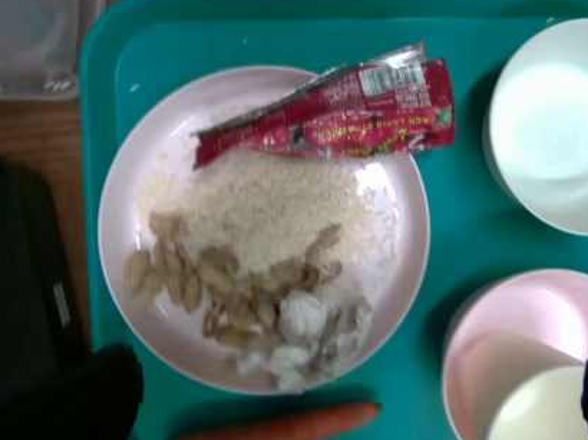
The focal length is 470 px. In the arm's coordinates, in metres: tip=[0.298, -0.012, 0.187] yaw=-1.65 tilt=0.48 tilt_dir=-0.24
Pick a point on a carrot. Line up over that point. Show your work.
Carrot: at (268, 439)
Where the gripper would land: (336, 265)
Offset right in the picture ≈ -0.037 m
Offset up in the picture ≈ -0.099 m
Picture right, in the arm's axes = (cos(yaw), sin(yaw)) = (cos(-1.65), sin(-1.65)) = (-0.079, -0.997)
Picture up, in the arm's axes = (-sin(yaw), cos(yaw)) = (0.997, -0.079)
Move = offset right × picture right + offset up × picture up = -0.037 × (-0.079, -0.997) + (-0.099) × (0.997, -0.079) = (-0.096, 0.045) m
New position = tip + move = (0.298, -0.012) + (-0.096, 0.045) = (0.202, 0.033) m
Distance to move = √((-0.096)² + 0.045²) = 0.106 m
Lined up to begin with (within 0.02 m)? 0.106 ≥ 0.02, so no
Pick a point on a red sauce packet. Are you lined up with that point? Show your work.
Red sauce packet: at (373, 109)
Where the gripper would land: (336, 265)
Offset right in the picture ≈ 0.016 m
Offset up in the picture ≈ 0.085 m
Picture right, in the arm's axes = (cos(yaw), sin(yaw)) = (cos(-1.65), sin(-1.65)) = (-0.079, -0.997)
Picture up, in the arm's axes = (-sin(yaw), cos(yaw)) = (0.997, -0.079)
Move = offset right × picture right + offset up × picture up = 0.016 × (-0.079, -0.997) + 0.085 × (0.997, -0.079) = (0.083, -0.023) m
New position = tip + move = (0.298, -0.012) + (0.083, -0.023) = (0.381, -0.035) m
Distance to move = √(0.083² + (-0.023)²) = 0.086 m
Lined up (within 0.02 m)? 0.086 ≥ 0.02, so no
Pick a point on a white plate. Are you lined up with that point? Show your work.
White plate: at (151, 166)
Where the gripper would land: (336, 265)
Offset right in the picture ≈ -0.109 m
Offset up in the picture ≈ 0.056 m
Picture right, in the arm's axes = (cos(yaw), sin(yaw)) = (cos(-1.65), sin(-1.65)) = (-0.079, -0.997)
Picture up, in the arm's axes = (-sin(yaw), cos(yaw)) = (0.997, -0.079)
Move = offset right × picture right + offset up × picture up = -0.109 × (-0.079, -0.997) + 0.056 × (0.997, -0.079) = (0.064, 0.104) m
New position = tip + move = (0.298, -0.012) + (0.064, 0.104) = (0.362, 0.092) m
Distance to move = √(0.064² + 0.104²) = 0.122 m
Lined up (within 0.02 m)? 0.122 ≥ 0.02, so no
